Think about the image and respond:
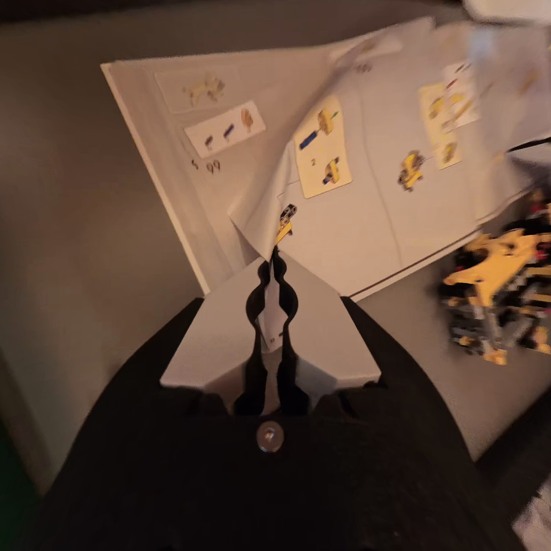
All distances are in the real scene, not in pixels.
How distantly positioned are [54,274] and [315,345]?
14.3cm

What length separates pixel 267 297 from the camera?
167mm

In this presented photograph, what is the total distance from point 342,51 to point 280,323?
21.4 cm

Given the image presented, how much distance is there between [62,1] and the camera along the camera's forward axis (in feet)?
0.370

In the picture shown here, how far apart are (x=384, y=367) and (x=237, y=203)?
0.431 feet

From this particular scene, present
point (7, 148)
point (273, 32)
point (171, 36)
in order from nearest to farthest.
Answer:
point (7, 148)
point (171, 36)
point (273, 32)

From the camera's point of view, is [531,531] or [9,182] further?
[531,531]

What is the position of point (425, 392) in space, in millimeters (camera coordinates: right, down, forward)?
(40, 31, 62)

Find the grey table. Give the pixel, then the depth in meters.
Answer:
[74, 208], 0.126 meters

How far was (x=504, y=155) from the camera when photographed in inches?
10.77

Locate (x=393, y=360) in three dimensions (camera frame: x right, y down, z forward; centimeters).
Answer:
(3.6, 2.6, 7.0)

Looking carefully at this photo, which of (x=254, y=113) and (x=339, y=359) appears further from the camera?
(x=254, y=113)

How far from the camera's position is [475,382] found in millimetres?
276

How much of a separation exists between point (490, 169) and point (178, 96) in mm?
324

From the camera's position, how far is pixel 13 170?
0.382 feet

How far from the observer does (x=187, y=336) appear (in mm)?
78

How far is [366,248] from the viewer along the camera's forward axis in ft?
0.646

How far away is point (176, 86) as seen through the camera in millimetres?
141

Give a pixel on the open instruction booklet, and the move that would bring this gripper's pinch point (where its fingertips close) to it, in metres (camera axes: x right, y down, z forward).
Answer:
[167,119], offset (-0.066, -0.080, -0.013)
